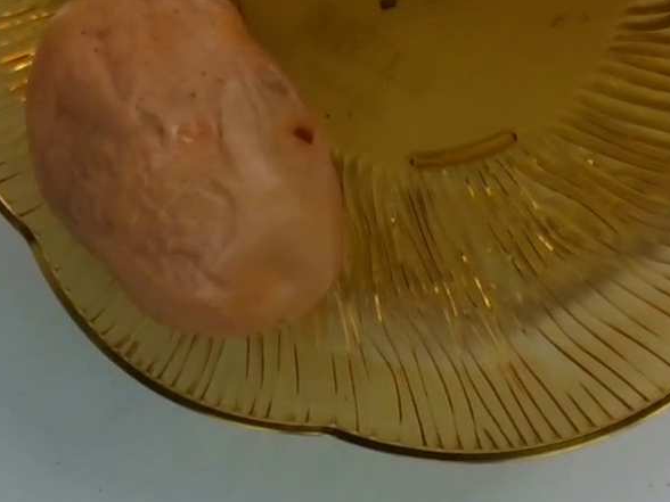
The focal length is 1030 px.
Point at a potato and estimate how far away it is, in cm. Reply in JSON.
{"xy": [177, 142], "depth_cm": 22.1}
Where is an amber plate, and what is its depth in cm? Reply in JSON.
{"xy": [628, 146], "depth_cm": 26.4}
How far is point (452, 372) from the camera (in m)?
0.27
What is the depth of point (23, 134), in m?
0.26
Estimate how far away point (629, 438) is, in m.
0.28
